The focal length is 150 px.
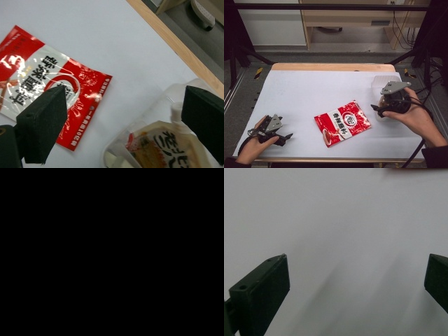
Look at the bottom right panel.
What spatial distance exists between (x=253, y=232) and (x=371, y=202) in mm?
137

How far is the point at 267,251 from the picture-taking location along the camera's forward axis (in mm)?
160

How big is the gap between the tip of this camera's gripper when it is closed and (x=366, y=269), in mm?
20

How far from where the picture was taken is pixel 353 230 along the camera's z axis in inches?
5.77

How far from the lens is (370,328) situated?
10.7cm

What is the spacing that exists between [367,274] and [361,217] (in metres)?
0.059

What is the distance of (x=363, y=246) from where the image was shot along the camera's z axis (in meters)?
0.137

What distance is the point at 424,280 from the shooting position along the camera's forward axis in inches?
4.41

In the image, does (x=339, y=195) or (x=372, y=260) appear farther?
(x=339, y=195)

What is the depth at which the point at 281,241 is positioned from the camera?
16.2cm

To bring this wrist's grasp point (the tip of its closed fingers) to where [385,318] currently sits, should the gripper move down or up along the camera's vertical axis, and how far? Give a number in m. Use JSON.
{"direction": "down", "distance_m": 0.040}

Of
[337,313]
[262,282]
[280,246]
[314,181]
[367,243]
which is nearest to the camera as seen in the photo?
[262,282]

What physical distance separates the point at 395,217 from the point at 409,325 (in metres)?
0.093

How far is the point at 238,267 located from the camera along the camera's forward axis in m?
0.160

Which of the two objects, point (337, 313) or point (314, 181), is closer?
point (337, 313)

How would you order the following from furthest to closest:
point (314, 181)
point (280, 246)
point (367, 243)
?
point (314, 181) → point (280, 246) → point (367, 243)

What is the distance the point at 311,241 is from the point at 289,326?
0.255 ft

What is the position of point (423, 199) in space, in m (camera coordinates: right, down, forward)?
(0.085, -0.051, 0.143)

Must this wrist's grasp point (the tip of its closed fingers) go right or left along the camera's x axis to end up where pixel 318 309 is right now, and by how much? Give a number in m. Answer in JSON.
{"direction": "left", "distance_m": 0.027}

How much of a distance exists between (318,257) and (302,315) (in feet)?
0.168

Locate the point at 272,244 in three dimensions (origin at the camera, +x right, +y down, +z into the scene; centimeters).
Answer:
(-6.7, -0.8, 16.2)

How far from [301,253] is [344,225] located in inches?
1.96

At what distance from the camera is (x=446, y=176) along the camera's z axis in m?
0.148

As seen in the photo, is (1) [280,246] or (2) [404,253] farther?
(1) [280,246]

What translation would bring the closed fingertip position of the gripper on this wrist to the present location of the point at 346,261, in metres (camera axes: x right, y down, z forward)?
(-0.004, 0.001, 0.021)

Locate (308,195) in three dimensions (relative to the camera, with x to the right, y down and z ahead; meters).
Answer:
(-0.033, -0.068, 0.183)

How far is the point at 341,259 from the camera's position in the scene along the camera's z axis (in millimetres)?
136
